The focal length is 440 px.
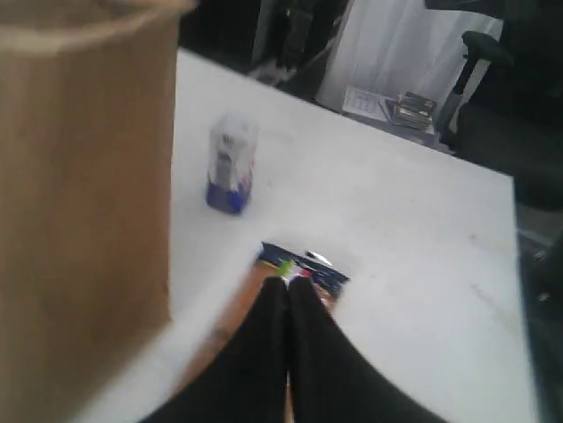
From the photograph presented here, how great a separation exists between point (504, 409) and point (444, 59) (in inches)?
68.27

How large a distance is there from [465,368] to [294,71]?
2.106 meters

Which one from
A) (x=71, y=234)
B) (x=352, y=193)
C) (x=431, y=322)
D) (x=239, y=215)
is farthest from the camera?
(x=352, y=193)

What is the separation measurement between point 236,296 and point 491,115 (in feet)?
4.008

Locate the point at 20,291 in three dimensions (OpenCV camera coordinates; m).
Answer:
(-0.142, 0.043, 0.244)

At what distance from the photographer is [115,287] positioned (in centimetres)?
31.0

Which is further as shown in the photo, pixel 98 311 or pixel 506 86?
pixel 506 86

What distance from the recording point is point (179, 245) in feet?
1.539

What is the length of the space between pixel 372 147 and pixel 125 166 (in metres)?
0.515

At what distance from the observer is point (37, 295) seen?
254 millimetres

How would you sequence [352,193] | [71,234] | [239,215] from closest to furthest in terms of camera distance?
1. [71,234]
2. [239,215]
3. [352,193]

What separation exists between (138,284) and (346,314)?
20.5cm

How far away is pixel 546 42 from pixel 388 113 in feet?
2.232

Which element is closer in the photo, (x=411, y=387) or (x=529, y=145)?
(x=411, y=387)

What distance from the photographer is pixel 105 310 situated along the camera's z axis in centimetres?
31.3

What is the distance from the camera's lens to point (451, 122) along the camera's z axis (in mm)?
1403

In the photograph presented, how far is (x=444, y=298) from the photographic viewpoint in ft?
1.553

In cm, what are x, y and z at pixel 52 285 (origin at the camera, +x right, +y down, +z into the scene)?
(-13.3, 4.2, 25.8)

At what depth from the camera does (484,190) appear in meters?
0.662

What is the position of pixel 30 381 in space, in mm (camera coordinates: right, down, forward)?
(-157, 106, 282)

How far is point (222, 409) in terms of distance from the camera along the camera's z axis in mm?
64

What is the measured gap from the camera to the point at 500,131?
50.19 inches

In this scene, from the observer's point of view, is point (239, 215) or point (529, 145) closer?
point (239, 215)
